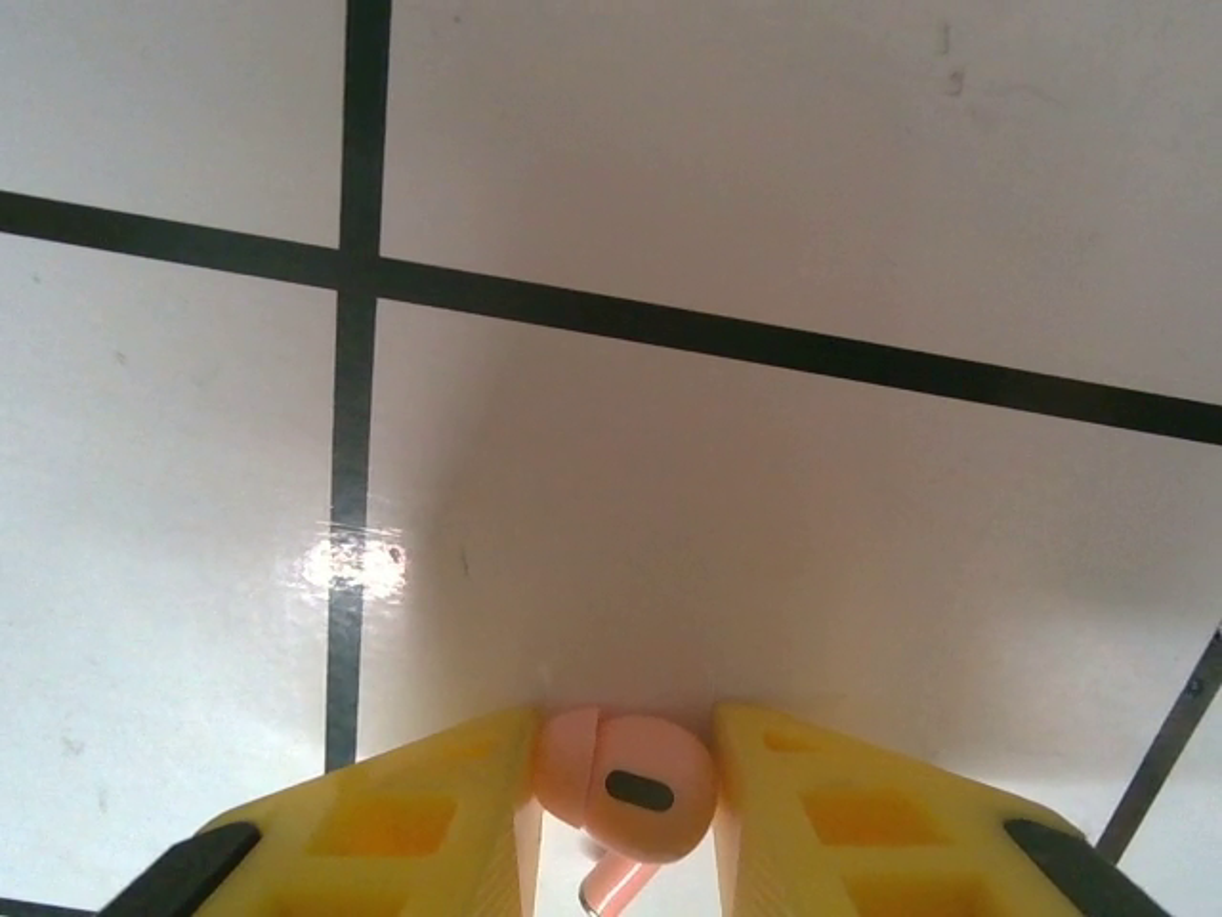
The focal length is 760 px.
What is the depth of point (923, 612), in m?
0.084
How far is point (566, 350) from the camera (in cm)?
7.5
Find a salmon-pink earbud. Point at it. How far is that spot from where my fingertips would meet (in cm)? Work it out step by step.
Where the fingertips would meet: pixel (627, 744), depth ≈ 9.3 cm
Salmon-pink earbud: pixel (631, 780), depth ≈ 8.5 cm
Forward = object depth - fingertip depth = 8.5 - 9.3 = -0.8 cm
Right of the fingertips ≈ 0.0 cm
Down from the fingertips ≈ 0.1 cm
Total distance = √(forward² + right² + down²) = √((-0.8)² + 0.0² + 0.1²) = 0.8 cm
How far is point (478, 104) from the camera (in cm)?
6.7
